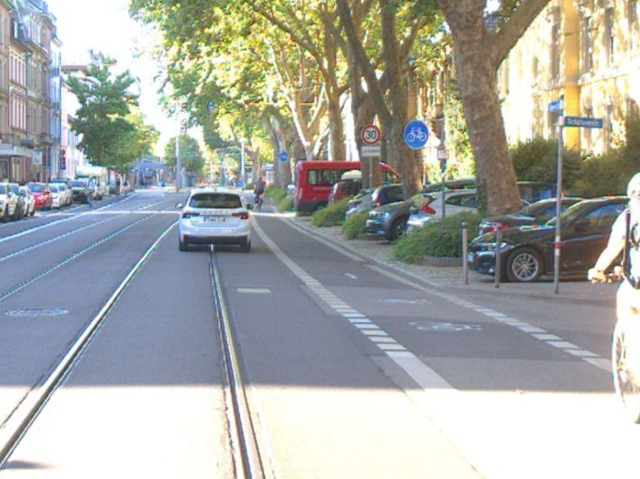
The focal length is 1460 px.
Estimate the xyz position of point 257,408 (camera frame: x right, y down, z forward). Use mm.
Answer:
(-435, 1109, 10126)

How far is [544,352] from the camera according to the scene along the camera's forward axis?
46.7 ft

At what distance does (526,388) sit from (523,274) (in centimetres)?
1437

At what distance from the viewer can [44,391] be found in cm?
1100

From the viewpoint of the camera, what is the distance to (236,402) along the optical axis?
413 inches

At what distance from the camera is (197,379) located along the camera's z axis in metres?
11.7

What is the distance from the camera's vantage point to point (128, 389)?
1103 centimetres

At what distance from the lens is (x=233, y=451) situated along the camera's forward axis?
862 cm

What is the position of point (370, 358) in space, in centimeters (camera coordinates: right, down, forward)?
(45, 103, 1339)

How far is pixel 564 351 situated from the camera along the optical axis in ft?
47.3

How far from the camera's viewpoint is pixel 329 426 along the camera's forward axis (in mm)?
9545

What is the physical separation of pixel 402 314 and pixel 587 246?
28.8 feet

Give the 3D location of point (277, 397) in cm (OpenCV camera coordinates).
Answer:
(-31, 108, 1055)

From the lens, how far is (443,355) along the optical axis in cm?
1377

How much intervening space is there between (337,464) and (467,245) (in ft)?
75.2
